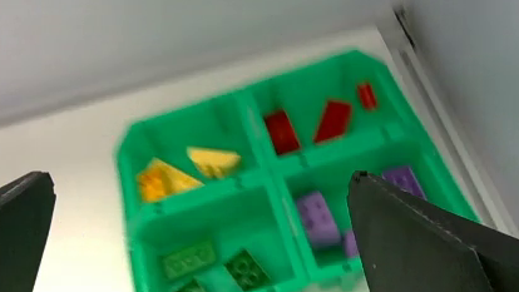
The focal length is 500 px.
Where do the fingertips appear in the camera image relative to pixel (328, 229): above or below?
above

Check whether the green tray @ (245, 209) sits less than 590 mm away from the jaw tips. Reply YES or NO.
YES

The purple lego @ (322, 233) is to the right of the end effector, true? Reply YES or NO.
YES

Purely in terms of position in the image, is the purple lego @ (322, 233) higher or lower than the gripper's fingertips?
lower

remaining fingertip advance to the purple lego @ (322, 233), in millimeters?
156 mm

